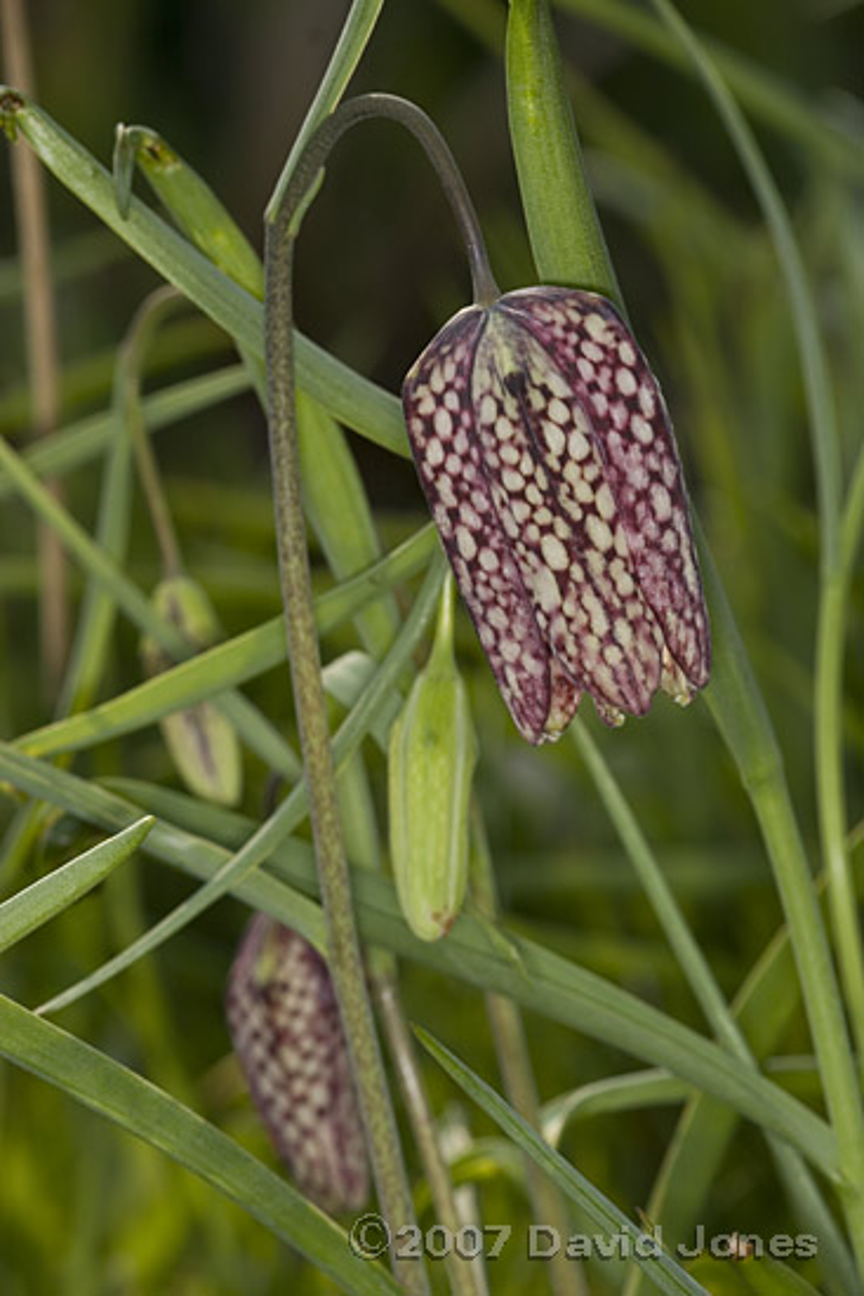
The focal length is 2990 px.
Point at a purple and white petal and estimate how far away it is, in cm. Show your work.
Location: (474, 521)
Edge pixels: (432, 342), (530, 738)
Size in pixels = √((530 − 432)² + (738 − 342)²) = 408 px
Actual size ≈ 3.6 cm
Distance from the camera = focal length × actual size ÷ size in pixels = 2990 × 3.6 ÷ 408 = 26.4 cm
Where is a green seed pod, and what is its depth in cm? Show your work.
Location: (432, 788)
Edge pixels: (427, 939), (450, 580)
Size in pixels = √((450 − 427)² + (939 − 580)²) = 360 px
Actual size ≈ 3.4 cm
Distance from the camera = focal length × actual size ÷ size in pixels = 2990 × 3.4 ÷ 360 = 28.2 cm
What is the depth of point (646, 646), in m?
0.264
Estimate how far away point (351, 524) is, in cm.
30.5
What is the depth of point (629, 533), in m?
0.263
